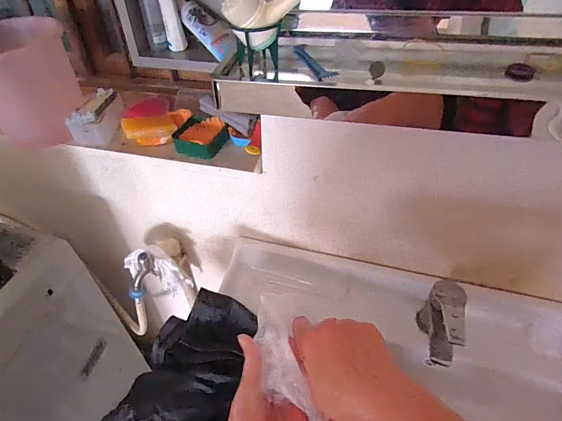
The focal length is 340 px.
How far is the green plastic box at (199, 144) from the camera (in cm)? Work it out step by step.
Edges: (172, 137), (229, 137)
Real size ≈ 10.2 cm
Size in the image = 229 - 172 = 57 px
Depth = focal length * real size / size in the image = 340 * 10.2 / 57 = 60.8 cm
